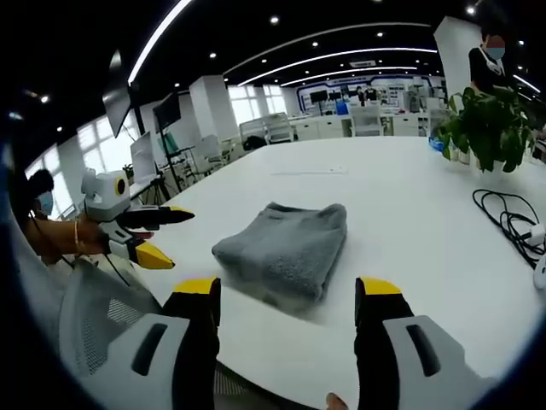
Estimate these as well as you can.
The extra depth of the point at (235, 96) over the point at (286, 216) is 493.3cm.
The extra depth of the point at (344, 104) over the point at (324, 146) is 211.7cm.
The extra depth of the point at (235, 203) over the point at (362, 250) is 27.2cm.
